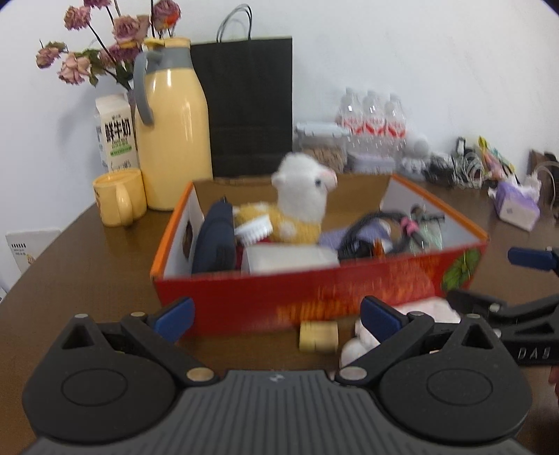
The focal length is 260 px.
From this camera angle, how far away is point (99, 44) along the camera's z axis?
1.447ft

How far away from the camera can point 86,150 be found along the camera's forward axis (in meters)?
0.59

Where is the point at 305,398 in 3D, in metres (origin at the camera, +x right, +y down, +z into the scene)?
(0.006, 0.037, 0.051)

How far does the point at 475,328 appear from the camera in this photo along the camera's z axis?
0.07m

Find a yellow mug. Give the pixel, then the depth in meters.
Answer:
(118, 201), 0.342 meters

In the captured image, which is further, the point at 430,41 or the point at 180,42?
the point at 430,41

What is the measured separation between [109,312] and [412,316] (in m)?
0.27

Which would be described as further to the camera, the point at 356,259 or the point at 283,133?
the point at 283,133

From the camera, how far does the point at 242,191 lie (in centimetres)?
37.7

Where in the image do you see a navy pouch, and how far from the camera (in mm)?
(215, 241), 222 mm

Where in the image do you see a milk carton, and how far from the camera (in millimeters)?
(115,133), 435 millimeters

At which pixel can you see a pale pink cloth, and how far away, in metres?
[360,341], 0.191 metres

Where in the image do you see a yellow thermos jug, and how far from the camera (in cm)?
(171, 129), 37.8 cm

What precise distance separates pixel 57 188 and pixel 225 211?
2.541 ft

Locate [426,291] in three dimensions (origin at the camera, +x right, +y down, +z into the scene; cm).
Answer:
(14.7, 5.7, 22.6)

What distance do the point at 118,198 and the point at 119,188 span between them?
0.02 m

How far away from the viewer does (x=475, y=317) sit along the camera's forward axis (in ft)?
0.25

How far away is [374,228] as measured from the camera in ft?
1.10

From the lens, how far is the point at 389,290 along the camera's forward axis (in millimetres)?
210

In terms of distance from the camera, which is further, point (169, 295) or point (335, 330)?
point (335, 330)

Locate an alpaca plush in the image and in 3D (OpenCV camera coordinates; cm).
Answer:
(300,199), at (2.2, -3.5, 26.8)

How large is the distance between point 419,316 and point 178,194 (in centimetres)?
42.5

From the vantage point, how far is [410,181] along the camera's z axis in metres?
0.63
